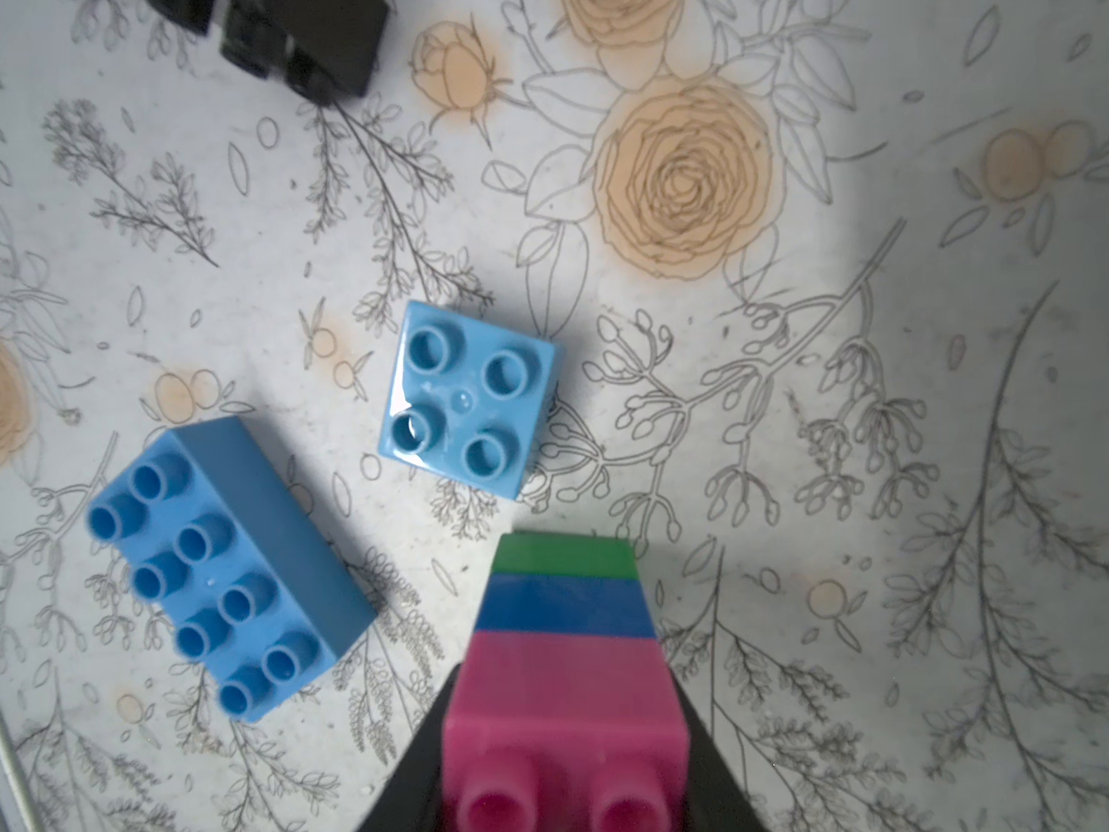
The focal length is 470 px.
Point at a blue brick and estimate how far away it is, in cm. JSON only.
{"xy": [221, 544], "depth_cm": 10.8}
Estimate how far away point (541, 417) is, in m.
0.102
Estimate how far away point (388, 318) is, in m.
0.117
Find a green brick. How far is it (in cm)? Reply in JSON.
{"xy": [534, 553], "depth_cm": 10.7}
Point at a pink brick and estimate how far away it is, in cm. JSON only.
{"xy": [562, 723], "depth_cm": 6.1}
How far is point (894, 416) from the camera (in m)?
0.105
